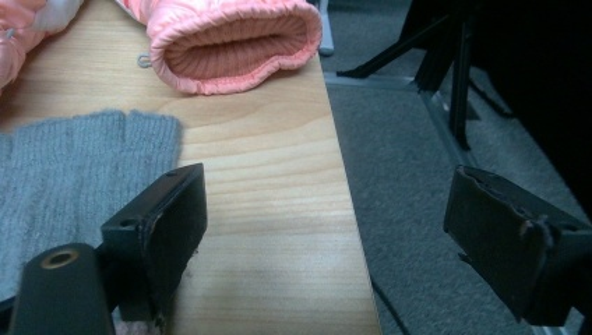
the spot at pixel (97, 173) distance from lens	12cm.
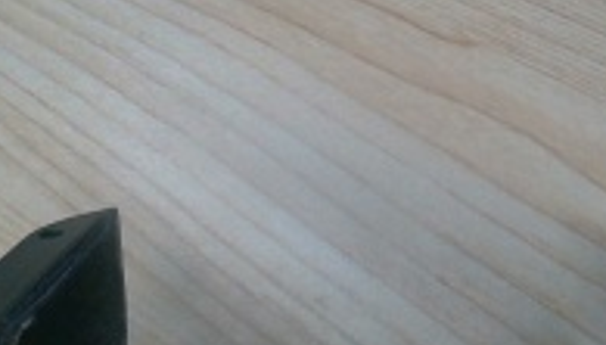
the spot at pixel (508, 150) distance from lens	13cm.
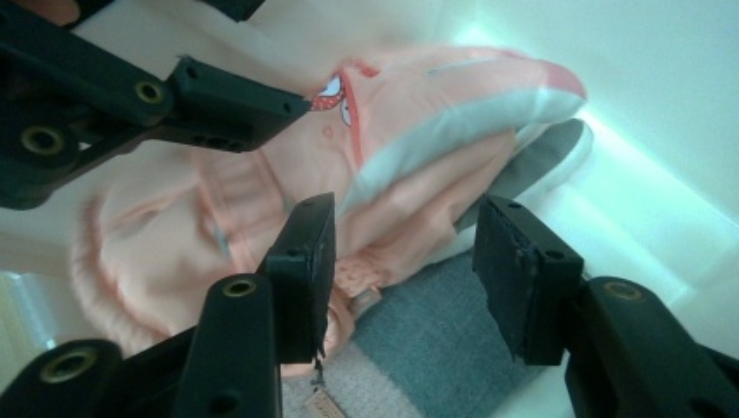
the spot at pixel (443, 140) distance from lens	14cm.
